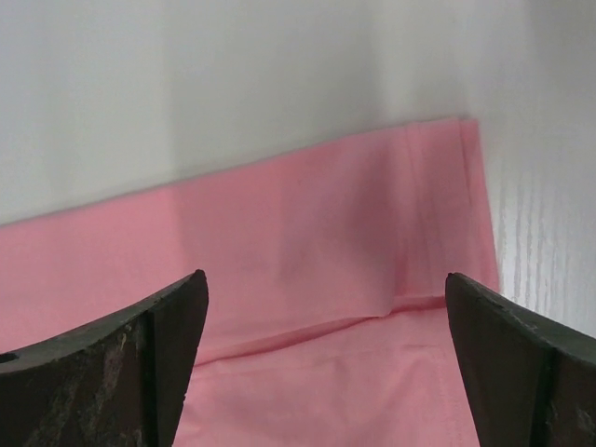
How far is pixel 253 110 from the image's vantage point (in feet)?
0.715

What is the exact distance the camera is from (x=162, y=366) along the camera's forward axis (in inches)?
4.42

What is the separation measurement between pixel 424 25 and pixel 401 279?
0.126m

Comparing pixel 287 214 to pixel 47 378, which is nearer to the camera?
pixel 47 378

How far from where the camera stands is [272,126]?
0.216 meters

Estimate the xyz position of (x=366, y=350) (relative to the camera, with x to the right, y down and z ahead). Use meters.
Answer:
(0.037, 0.067, 0.210)

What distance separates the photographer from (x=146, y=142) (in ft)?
0.781

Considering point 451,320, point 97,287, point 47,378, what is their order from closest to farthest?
point 47,378
point 451,320
point 97,287

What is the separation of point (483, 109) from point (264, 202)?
0.395ft

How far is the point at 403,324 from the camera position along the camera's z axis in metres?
0.203

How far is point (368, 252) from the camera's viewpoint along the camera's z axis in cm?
20.6

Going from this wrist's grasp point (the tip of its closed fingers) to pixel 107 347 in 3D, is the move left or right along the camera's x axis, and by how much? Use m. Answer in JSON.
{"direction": "left", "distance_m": 0.049}

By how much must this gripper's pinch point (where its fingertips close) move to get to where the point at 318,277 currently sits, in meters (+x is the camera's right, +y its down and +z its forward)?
(0.001, 0.007, 0.066)

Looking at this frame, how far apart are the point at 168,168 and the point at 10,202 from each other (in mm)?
113

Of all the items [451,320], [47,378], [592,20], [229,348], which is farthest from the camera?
[229,348]

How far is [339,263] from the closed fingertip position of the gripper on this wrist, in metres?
0.064

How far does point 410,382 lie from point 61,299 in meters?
0.216

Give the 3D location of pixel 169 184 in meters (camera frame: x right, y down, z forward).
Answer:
(-0.072, -0.022, 0.236)

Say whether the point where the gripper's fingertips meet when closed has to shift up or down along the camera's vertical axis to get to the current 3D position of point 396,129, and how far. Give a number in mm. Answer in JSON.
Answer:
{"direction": "up", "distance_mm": 68}

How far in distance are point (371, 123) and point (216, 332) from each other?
0.144 meters

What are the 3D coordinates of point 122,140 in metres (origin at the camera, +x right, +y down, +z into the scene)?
(-0.101, -0.048, 0.242)

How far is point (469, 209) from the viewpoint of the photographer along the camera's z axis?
19.0cm

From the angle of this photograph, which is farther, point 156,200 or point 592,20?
point 156,200

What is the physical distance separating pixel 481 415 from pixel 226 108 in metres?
0.186

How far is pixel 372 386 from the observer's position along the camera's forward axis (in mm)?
211

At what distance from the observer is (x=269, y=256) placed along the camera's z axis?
22.2 cm

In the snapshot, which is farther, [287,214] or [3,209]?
[3,209]
